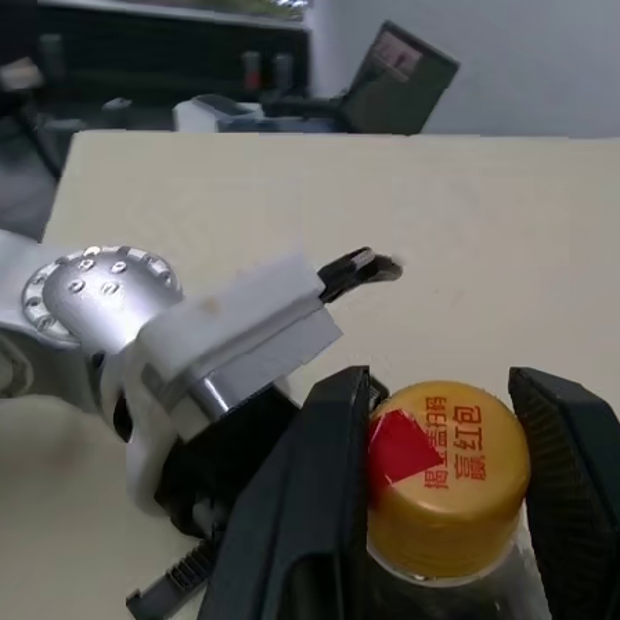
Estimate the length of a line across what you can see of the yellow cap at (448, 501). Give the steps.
Real size ≈ 3.1 cm
Endpoints: (444, 576), (455, 381)
Apparent size = sqrt((455 - 444)^2 + (576 - 381)^2) = 195 px
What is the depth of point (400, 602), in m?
0.097
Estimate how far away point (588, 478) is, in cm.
6.9
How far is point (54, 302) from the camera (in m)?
0.201
